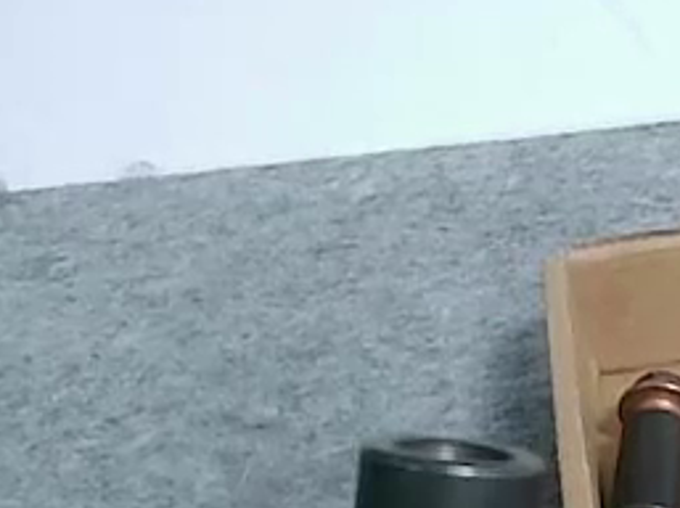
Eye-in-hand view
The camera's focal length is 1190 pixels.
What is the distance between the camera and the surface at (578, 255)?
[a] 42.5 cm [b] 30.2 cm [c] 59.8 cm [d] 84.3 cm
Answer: [b]
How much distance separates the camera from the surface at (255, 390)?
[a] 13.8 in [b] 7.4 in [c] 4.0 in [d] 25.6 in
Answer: [a]
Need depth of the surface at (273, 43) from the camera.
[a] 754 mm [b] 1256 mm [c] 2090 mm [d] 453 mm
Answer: [d]
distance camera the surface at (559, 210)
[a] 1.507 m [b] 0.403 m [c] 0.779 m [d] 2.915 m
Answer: [b]
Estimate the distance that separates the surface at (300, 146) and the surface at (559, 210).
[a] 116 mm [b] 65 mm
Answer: [a]
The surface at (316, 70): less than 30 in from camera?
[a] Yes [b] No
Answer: [a]
